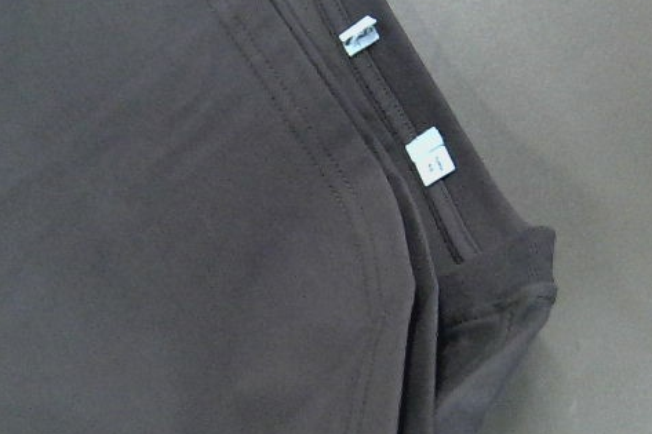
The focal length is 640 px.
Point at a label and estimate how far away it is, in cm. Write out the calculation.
Position in the image: (428, 150)
Opposite edges: (420, 135), (441, 177)
Apparent size = √((441 - 420)² + (177 - 135)²) = 47 px
Real size ≈ 1.7 cm
Depth = focal length × real size / apparent size = 640 × 1.7 / 47 = 23.1 cm
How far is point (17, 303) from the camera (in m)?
0.276
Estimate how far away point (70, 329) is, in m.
0.270
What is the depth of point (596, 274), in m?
0.226
